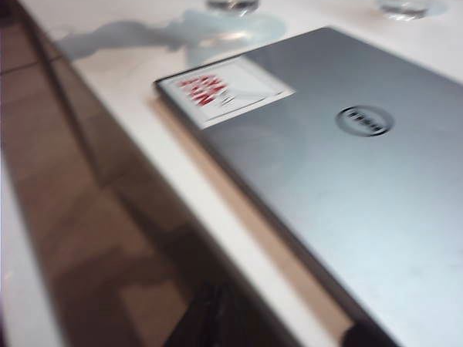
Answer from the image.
side offset from the gripper to the laptop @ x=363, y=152 = right by 8.4 cm
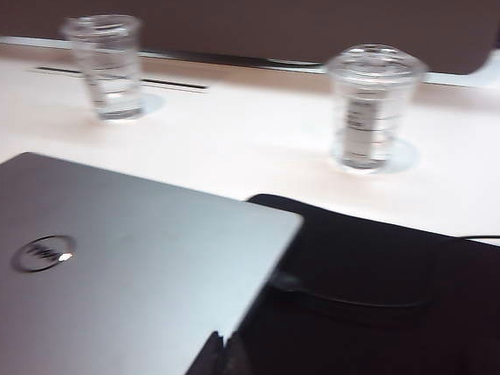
side offset from the gripper to the laptop = left by 9.8 cm
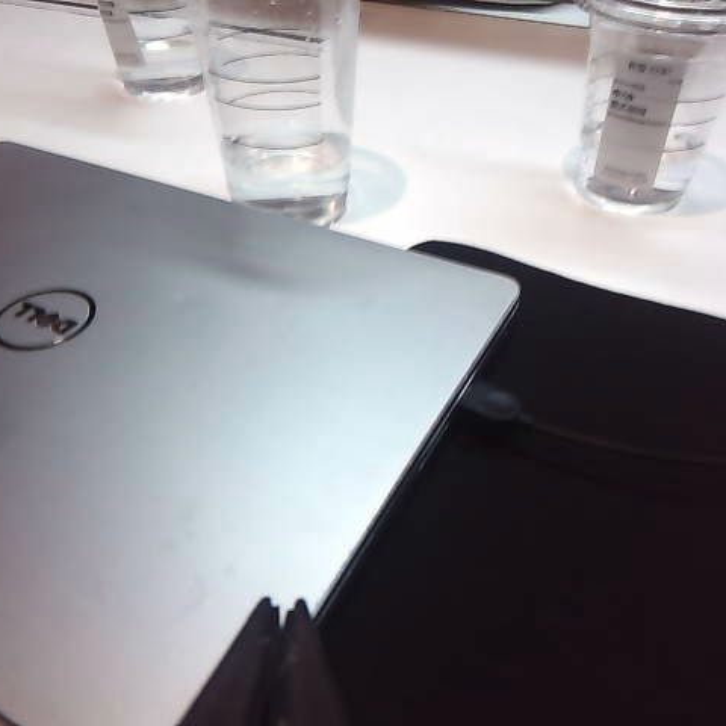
side offset from the gripper to the laptop = left by 6.3 cm
